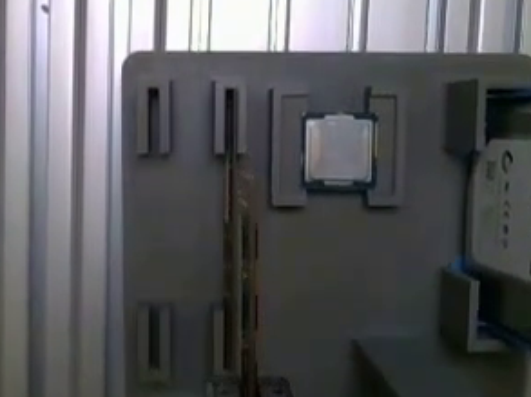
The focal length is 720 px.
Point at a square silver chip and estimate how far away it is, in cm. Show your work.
Pixel: (336, 140)
Endpoints: (339, 115), (339, 187)
Apparent size = 187 − 115 = 72 px
True size ≈ 3.4 cm
Distance from the camera = focal length × true size ÷ apparent size = 720 × 3.4 ÷ 72 = 34.0 cm
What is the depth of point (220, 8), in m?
0.35
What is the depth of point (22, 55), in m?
0.35
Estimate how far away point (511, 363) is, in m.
0.37
